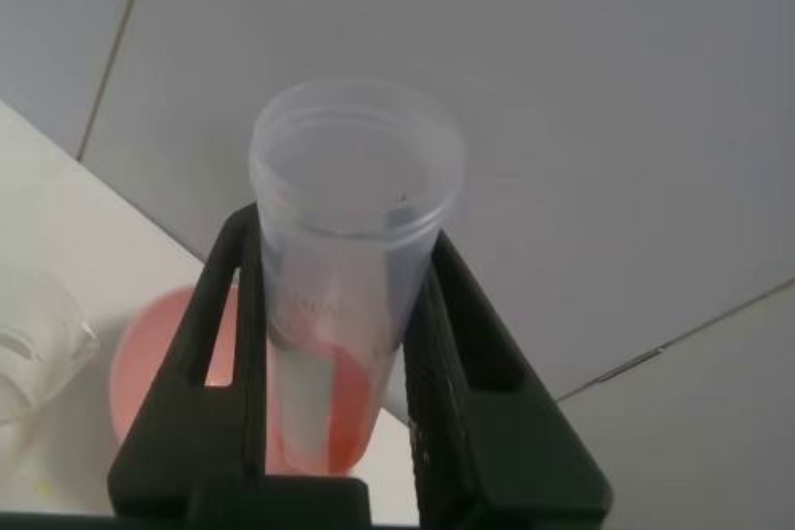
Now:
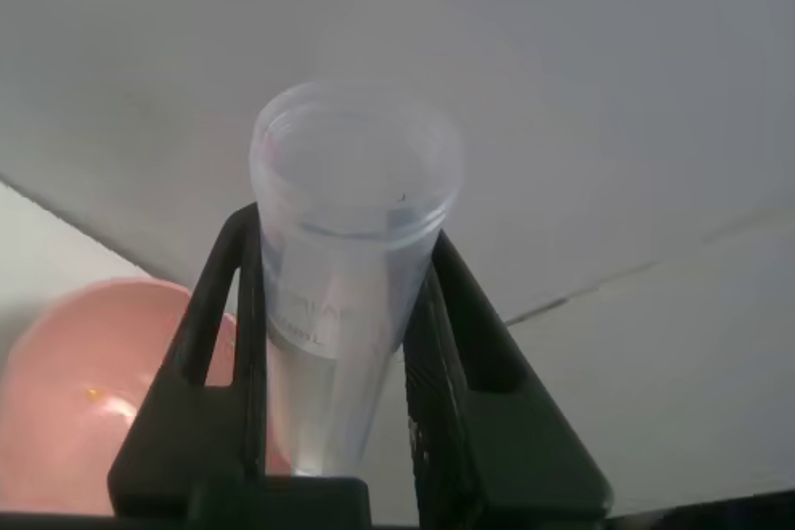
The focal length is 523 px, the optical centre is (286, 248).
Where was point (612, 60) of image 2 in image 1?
[613, 102]
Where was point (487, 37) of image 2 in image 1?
[499, 95]
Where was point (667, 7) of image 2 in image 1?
[645, 54]
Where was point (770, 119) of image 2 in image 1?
out of view
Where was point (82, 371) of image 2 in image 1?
hidden
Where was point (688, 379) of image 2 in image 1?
out of view
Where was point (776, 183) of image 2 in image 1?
out of view
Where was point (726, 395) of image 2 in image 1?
out of view
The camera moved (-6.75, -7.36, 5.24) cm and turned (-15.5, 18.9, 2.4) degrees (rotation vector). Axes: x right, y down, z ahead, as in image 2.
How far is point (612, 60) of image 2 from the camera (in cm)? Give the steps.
Same point in image 1: (613, 102)
Lens distortion: small
Corrected for the turn = (613, 102) rotated by (15.5, -18.9, -2.4) degrees = (421, -45)
Disparity in x = 421 - 612 = -191 px
Pixels from centre = 421 - 286 = 135 px
Depth = (focal length * move right - pixels from centre * move ahead) / disparity = (523 * (-6.75) - 135 * 5.24) / (-191) = (-3530.25 - 707.4) / (-191) = -4237.65 / (-191) = 22.2 cm
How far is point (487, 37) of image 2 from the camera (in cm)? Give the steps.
Same point in image 1: (499, 95)
Lens distortion: small
Corrected for the turn = (499, 95) rotated by (15.5, -18.9, -2.4) degrees = (319, -64)
Disparity in x = 319 - 487 = -168 px
Pixels from centre = 319 - 286 = 33 px
Depth = (focal length * move right - pixels from centre * move ahead) / disparity = (523 * (-6.75) - 33 * 5.24) / (-168) = (-3530.25 - 172.92) / (-168) = -3703.17 / (-168) = 22.0 cm
